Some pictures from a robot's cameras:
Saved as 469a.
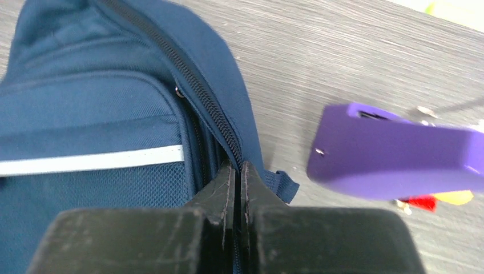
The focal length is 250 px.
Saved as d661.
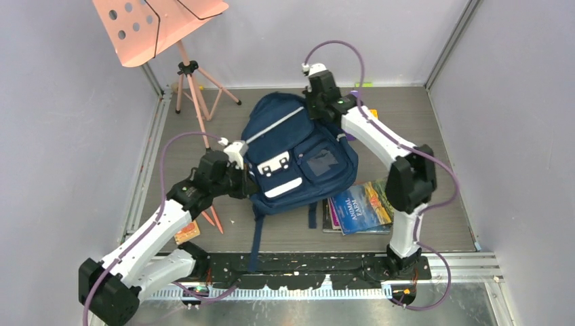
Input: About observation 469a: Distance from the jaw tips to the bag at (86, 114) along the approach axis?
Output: 0.054m.
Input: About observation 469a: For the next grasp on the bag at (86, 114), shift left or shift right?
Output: Left.
